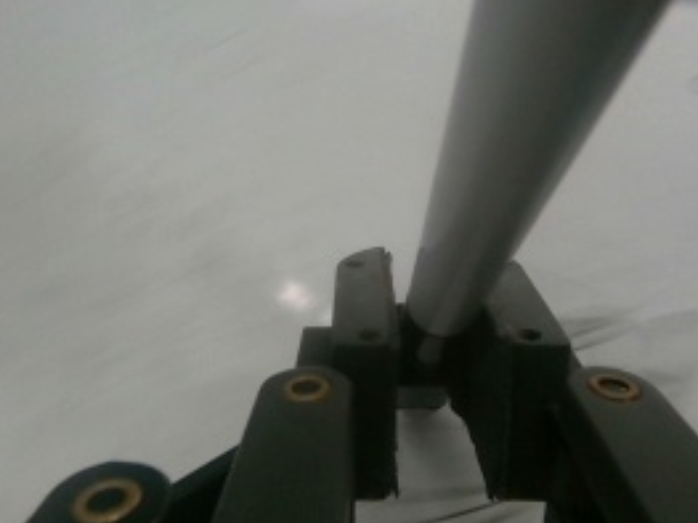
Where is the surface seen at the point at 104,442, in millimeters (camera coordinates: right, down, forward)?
(-59, 44, 142)

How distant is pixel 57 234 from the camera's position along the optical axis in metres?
0.173

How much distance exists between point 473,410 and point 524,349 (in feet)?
0.061

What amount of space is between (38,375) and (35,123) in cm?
8.9

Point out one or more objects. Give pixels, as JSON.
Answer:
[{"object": "grey marker", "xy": [534, 107]}]

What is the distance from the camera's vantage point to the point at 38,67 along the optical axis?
0.207m

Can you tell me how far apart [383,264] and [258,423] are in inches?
1.60

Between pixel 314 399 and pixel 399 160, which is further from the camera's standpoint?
pixel 399 160

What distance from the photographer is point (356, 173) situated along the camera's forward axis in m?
0.143

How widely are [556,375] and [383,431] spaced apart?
0.078 feet

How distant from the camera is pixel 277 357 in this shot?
133 mm

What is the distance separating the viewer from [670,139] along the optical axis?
11.8 cm

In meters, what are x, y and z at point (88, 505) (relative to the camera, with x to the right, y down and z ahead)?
(-0.026, 0.024, 0.058)

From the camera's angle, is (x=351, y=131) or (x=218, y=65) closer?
(x=351, y=131)

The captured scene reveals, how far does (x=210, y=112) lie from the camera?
0.168m

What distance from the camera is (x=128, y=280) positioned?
0.157 m

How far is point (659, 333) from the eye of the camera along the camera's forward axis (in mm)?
106

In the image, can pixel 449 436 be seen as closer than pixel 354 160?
Yes
